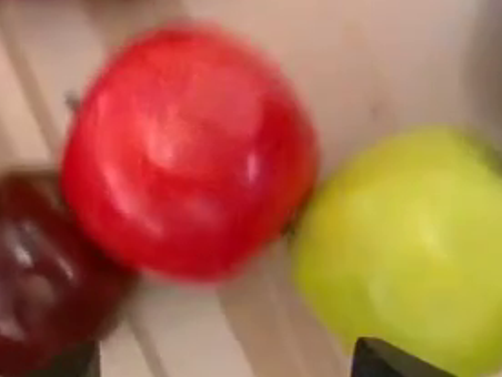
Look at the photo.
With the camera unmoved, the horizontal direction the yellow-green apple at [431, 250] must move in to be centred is left.
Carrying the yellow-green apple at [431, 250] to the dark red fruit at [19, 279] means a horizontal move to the left in the frame.
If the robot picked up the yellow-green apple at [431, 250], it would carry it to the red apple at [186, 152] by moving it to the left in the frame.
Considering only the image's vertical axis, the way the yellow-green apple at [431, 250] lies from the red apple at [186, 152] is down.
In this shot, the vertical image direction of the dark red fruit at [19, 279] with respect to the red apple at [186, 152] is down.
